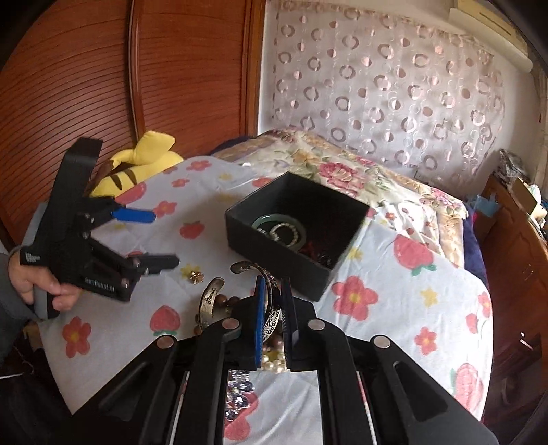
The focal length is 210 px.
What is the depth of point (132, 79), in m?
0.508
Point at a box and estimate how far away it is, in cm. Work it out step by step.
Location: (329, 215)
Opposite edges: (244, 199), (342, 254)
Size in the image = √((342 − 244)² + (254 − 199)²) = 112 px
Actual size ≈ 13.9 cm
Depth = focal length × actual size / size in the image = 210 × 13.9 / 112 = 26.1 cm
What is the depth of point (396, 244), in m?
0.279
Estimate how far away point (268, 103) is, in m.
1.994
